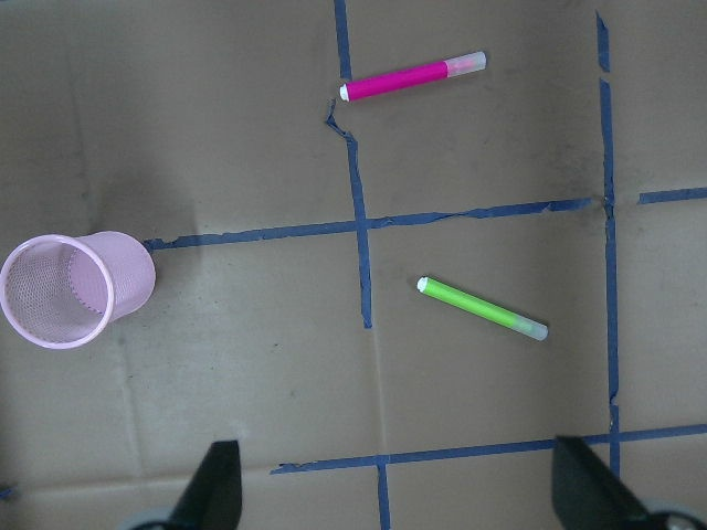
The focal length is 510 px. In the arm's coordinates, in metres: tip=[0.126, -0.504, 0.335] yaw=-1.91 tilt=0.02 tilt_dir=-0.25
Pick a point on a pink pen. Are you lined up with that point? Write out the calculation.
Pink pen: pixel (412, 76)
Spot straight below the gripper: (370, 299)
Gap right in the image ≈ 0.042 m
Gap up in the image ≈ 0.207 m
Image right, in the arm's axes = (cos(yaw), sin(yaw)) = (cos(-1.91), sin(-1.91)) = (-0.333, -0.943)
Image up, in the arm's axes = (-sin(yaw), cos(yaw)) = (0.943, -0.333)
Move = gap right * image right + gap up * image up = 0.042 * (-0.333, -0.943) + 0.207 * (0.943, -0.333) = (0.181, -0.109) m
Goal = tip + move = (0.126, -0.504) + (0.181, -0.109) = (0.307, -0.613) m
Length of the move = sqrt(0.181^2 + (-0.109)^2) = 0.211 m
Lined up (within 0.02 m)? 0.211 >= 0.02, so no
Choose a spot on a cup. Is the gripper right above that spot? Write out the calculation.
Cup: pixel (72, 289)
Spot straight below the gripper: (370, 299)
Gap right in the image ≈ -0.281 m
Gap up in the image ≈ 0.018 m
Image right, in the arm's axes = (cos(yaw), sin(yaw)) = (cos(-1.91), sin(-1.91)) = (-0.333, -0.943)
Image up, in the arm's axes = (-sin(yaw), cos(yaw)) = (0.943, -0.333)
Move = gap right * image right + gap up * image up = -0.281 * (-0.333, -0.943) + 0.018 * (0.943, -0.333) = (0.111, 0.259) m
Goal = tip + move = (0.126, -0.504) + (0.111, 0.259) = (0.237, -0.245) m
Length of the move = sqrt(0.111^2 + 0.259^2) = 0.282 m
Lined up (within 0.02 m)? 0.282 >= 0.02, so no
